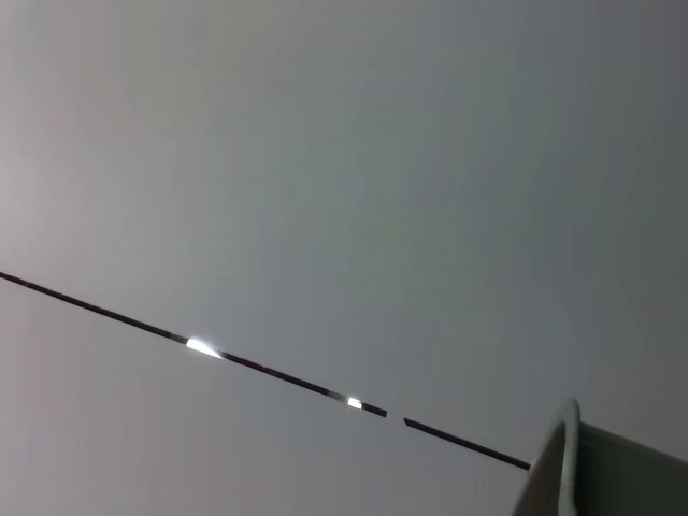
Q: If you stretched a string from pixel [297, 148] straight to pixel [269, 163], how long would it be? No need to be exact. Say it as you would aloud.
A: two centimetres
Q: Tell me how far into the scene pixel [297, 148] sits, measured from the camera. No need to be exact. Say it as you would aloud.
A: forty-four centimetres
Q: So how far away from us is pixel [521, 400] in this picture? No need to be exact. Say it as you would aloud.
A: forty-one centimetres
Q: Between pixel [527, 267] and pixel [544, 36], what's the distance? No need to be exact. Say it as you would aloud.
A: fourteen centimetres
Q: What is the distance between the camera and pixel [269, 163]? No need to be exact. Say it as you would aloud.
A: forty-four centimetres
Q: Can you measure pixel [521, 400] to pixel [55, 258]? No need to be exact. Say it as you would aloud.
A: thirty-three centimetres
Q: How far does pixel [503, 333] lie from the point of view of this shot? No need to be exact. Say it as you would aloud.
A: forty-one centimetres
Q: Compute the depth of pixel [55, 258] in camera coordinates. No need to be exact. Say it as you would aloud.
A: forty-six centimetres
